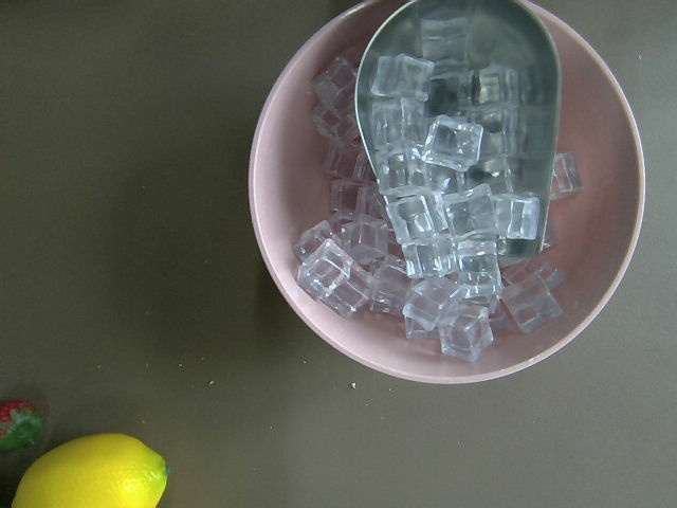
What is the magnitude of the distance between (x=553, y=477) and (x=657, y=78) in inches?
11.50

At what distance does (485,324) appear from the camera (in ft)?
0.88

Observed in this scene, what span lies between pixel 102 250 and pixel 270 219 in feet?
0.50

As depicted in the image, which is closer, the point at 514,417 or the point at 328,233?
the point at 328,233

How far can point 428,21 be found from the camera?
244mm

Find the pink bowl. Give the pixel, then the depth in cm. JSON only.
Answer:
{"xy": [275, 212], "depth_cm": 26.9}

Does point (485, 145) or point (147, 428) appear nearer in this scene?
point (485, 145)

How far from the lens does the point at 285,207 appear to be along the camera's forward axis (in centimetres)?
28.2

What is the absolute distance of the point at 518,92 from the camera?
25.0 cm

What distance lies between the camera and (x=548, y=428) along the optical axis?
345 millimetres

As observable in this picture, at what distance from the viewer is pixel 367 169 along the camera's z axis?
0.981 feet

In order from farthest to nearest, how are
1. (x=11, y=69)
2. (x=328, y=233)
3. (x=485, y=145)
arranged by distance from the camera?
(x=11, y=69) → (x=328, y=233) → (x=485, y=145)

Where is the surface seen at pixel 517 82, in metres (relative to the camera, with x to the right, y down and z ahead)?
(0.091, -0.087, 0.249)

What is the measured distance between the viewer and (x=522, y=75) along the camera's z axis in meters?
0.25

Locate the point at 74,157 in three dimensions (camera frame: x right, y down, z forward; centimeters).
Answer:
(-18.4, -6.6, 33.8)

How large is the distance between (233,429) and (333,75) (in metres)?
0.24

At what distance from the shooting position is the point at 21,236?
0.34 meters

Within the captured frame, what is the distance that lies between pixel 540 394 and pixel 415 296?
0.15m
